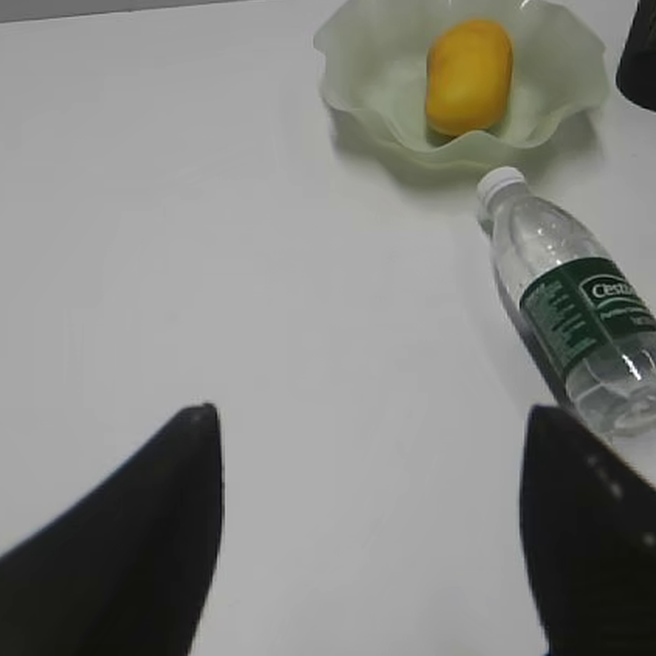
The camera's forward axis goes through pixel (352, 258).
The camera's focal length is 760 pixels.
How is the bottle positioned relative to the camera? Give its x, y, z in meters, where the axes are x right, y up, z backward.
(0.129, -0.054, -0.365)
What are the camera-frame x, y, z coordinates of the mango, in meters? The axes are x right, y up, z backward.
(0.084, 0.139, -0.542)
